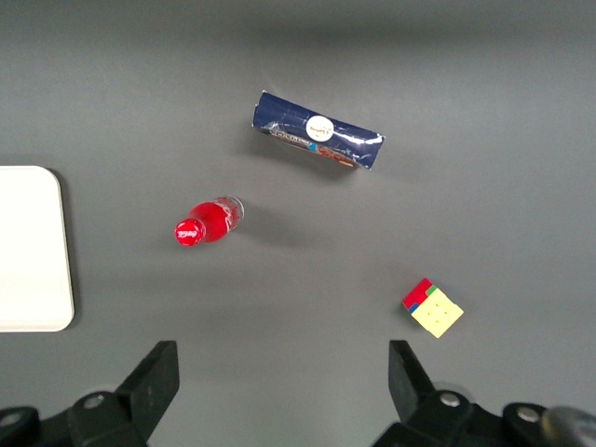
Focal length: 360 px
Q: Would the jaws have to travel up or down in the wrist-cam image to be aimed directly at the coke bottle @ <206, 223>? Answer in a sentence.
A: It's up.
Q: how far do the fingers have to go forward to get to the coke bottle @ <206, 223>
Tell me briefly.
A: 26.0 centimetres forward.
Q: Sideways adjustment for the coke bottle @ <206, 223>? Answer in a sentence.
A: It's 10.2 centimetres left.
